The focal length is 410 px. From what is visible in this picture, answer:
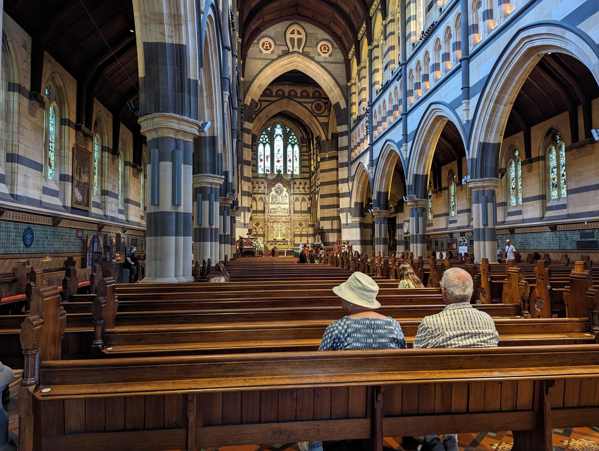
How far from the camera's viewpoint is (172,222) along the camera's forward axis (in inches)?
308

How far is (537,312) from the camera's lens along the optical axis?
182 inches

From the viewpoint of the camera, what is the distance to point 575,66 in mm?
13055

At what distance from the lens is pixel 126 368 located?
2.37m

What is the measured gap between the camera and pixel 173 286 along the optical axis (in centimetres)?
624

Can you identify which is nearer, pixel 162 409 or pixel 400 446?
pixel 162 409

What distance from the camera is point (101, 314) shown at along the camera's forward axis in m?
3.29

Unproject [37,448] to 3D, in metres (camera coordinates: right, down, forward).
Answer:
(-1.47, 1.25, 2.29)

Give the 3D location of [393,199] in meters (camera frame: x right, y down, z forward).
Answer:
(7.10, -1.97, 30.88)

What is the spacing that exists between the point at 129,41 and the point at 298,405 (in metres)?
14.8

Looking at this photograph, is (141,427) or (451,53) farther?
(451,53)

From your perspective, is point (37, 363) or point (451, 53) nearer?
point (37, 363)

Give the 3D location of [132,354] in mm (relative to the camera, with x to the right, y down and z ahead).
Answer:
(-1302, 1007, 3176)

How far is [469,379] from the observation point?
2422 millimetres

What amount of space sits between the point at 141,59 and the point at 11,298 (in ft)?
15.6

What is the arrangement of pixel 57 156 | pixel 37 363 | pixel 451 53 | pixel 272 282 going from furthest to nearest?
1. pixel 451 53
2. pixel 57 156
3. pixel 272 282
4. pixel 37 363

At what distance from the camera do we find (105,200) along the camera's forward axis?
1609cm

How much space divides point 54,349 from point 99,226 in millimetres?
13932

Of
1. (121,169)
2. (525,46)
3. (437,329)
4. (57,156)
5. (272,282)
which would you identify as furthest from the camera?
(121,169)

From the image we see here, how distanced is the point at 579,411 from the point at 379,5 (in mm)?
23962

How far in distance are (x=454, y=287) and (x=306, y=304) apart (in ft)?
8.54

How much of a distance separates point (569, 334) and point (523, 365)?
1432 millimetres

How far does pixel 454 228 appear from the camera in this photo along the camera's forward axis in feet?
70.3
